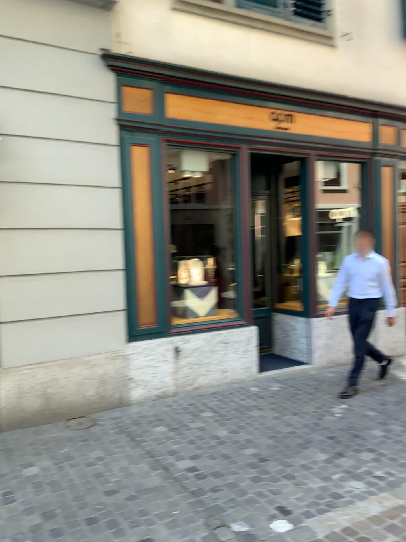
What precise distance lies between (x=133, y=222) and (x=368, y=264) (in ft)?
8.37

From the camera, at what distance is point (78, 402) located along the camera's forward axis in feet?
14.0

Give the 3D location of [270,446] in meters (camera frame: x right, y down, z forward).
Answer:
(0.53, 1.40, 3.57)

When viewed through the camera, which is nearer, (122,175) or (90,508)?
(90,508)

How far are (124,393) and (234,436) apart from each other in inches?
51.1

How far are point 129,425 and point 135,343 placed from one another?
87 cm

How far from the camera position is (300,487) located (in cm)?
298

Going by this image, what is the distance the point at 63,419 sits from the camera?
417cm

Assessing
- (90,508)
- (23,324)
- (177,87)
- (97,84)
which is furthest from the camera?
(177,87)

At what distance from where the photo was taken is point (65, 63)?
13.6ft

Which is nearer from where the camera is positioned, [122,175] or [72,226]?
[72,226]

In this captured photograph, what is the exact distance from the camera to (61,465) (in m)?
3.30

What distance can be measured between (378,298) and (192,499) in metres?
3.03

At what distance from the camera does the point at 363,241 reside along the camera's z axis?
16.1 feet

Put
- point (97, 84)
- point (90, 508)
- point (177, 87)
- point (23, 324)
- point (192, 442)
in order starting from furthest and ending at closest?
point (177, 87) > point (97, 84) > point (23, 324) > point (192, 442) > point (90, 508)

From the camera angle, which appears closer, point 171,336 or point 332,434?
point 332,434

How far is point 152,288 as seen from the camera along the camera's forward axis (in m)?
4.69

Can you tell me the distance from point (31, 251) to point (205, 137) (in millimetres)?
2201

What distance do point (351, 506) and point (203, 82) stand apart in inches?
161

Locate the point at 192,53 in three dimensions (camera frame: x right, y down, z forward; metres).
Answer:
(-0.12, -2.32, 4.85)

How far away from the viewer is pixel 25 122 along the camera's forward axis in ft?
13.0

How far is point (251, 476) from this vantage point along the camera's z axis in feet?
10.2

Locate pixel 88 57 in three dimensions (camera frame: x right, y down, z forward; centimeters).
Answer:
(-109, -200, 428)
